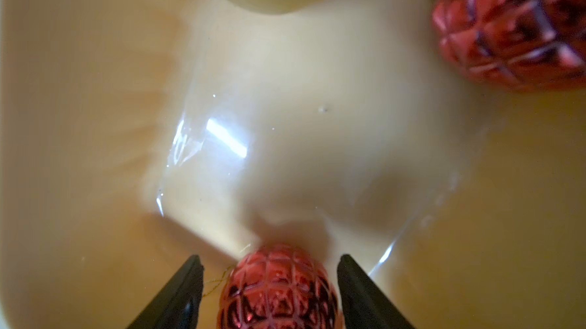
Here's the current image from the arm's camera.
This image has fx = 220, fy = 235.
Keeping the gripper fixed, to line up with it the yellow tray at 425,172 would have to be pushed in this view to the left.
In this photo, the way the glittery red ornament at 278,299 must go, left or right, to reach the yellow tray at 425,172 is right.
The glittery red ornament at 278,299 is the target; the vertical direction the yellow tray at 425,172 needs to travel in the image is down.
